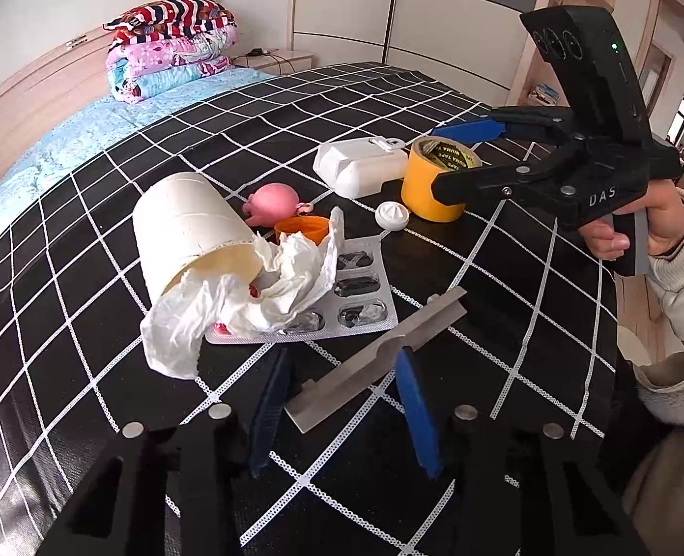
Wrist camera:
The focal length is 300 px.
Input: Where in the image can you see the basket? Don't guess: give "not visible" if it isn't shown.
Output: not visible
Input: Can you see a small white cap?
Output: yes
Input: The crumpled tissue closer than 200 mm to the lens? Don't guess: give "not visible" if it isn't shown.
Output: yes
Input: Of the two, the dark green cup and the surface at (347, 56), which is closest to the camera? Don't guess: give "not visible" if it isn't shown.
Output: not visible
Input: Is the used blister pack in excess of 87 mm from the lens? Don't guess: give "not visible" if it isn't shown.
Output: yes
